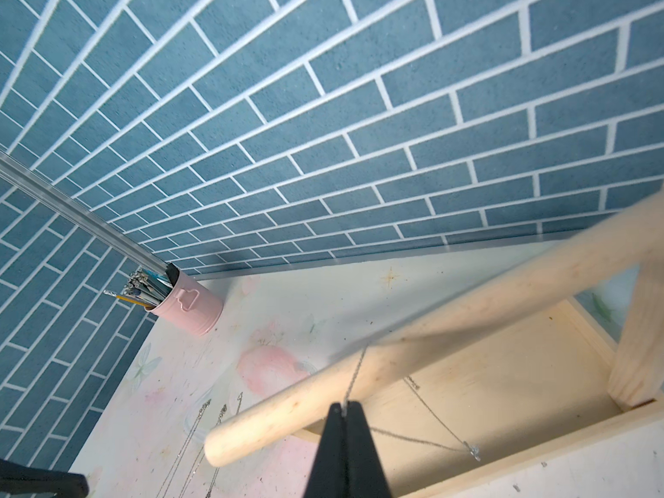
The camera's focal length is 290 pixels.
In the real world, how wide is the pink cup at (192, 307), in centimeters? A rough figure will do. 11cm
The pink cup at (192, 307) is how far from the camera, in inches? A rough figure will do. 23in
